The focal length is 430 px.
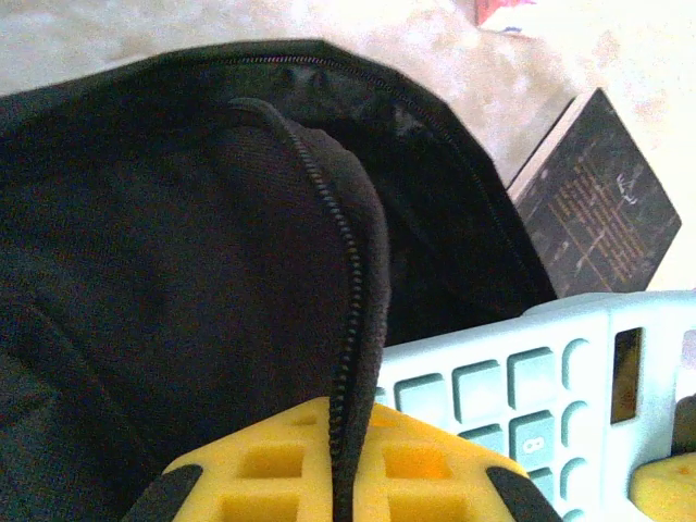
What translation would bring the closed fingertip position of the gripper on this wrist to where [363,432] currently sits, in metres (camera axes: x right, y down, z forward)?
(0.003, -0.007, -0.023)

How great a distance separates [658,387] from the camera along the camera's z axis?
13.2cm

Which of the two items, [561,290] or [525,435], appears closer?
[525,435]

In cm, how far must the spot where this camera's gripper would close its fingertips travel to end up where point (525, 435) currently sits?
6.5

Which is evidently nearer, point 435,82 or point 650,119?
point 435,82

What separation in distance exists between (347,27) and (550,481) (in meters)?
0.254

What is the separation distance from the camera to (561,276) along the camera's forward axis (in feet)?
0.978

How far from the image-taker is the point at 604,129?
12.42 inches

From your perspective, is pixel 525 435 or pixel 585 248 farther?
pixel 585 248

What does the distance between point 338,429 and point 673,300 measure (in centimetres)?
11.5

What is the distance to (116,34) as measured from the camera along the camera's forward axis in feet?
0.694

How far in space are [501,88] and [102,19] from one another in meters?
0.251

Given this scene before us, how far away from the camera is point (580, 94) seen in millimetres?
333

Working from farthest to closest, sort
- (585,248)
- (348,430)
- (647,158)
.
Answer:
(647,158) → (585,248) → (348,430)

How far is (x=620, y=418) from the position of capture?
0.443ft

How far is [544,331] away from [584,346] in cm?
1.4

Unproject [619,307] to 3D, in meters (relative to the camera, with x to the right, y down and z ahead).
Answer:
(0.082, 0.013, 0.125)

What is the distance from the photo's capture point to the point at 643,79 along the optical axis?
362 mm

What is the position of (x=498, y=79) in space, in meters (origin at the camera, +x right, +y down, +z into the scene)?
(0.112, -0.131, 0.302)

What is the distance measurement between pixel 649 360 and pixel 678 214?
0.988 feet

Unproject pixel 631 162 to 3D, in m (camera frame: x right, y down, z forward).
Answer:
(0.225, -0.079, 0.328)

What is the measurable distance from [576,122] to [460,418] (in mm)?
272

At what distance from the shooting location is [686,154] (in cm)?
38.3

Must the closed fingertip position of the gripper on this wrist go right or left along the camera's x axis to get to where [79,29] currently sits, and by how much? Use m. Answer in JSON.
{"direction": "left", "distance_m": 0.128}

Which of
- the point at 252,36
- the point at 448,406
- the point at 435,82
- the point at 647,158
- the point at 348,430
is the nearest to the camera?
the point at 348,430

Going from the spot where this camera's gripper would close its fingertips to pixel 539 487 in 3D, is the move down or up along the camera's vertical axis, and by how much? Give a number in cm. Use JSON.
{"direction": "down", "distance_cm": 3.5}

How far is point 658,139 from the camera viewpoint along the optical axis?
1.208 ft
